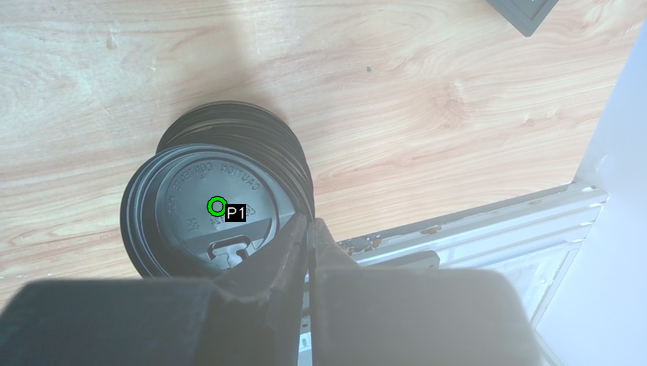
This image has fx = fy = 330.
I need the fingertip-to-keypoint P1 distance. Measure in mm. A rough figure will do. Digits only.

46

